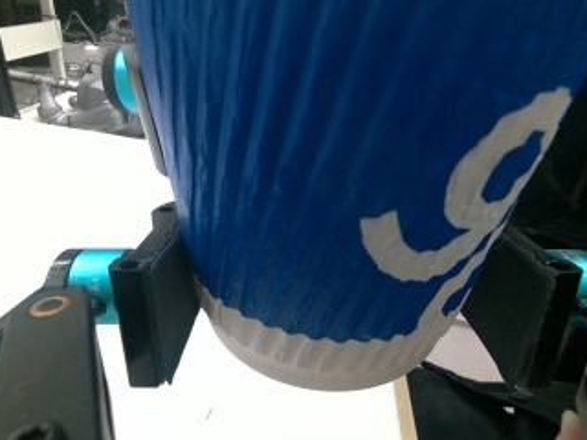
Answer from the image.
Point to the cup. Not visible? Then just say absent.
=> (360, 184)
